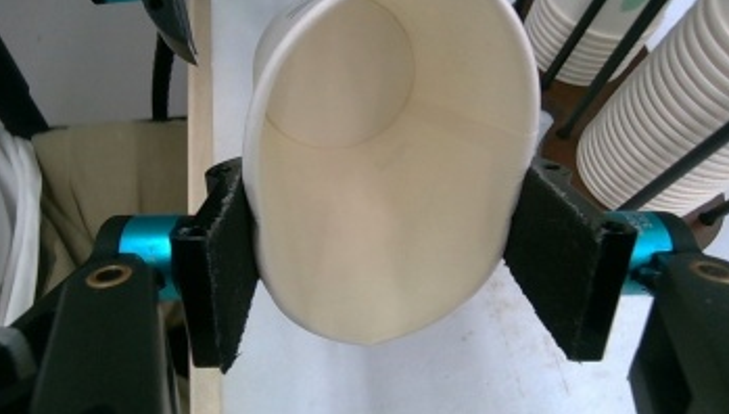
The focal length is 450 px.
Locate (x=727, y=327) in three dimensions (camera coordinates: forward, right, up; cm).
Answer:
(6.3, 4.9, -1.6)

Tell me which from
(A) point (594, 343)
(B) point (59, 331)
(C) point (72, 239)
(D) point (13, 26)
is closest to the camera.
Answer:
(B) point (59, 331)

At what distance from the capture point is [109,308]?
6.3 cm

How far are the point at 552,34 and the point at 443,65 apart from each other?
19.8cm

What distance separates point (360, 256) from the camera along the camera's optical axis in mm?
123

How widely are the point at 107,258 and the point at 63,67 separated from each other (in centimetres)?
122.0

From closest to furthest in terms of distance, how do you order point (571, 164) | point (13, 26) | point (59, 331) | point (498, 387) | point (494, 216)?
point (59, 331) < point (494, 216) < point (498, 387) < point (571, 164) < point (13, 26)

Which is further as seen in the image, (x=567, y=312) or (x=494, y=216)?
(x=494, y=216)

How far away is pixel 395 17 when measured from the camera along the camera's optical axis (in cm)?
13.0

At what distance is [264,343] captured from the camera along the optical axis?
0.218 meters

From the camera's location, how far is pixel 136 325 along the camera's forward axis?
0.197 ft

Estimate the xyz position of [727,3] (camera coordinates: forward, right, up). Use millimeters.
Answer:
(169, 130, 73)

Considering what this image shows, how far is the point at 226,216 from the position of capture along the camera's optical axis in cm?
8.0

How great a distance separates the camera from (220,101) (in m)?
0.285

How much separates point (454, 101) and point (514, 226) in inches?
1.46

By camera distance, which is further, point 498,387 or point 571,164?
point 571,164

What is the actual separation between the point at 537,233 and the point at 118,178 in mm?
348

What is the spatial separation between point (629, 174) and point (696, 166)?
43 mm

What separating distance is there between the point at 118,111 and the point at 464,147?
107.5 centimetres

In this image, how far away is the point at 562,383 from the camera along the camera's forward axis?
223 millimetres

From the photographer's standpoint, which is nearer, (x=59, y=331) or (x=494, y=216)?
(x=59, y=331)

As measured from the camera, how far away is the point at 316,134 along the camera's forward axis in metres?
0.155

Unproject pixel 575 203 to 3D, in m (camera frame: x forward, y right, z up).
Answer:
(0.086, 0.039, 0.001)
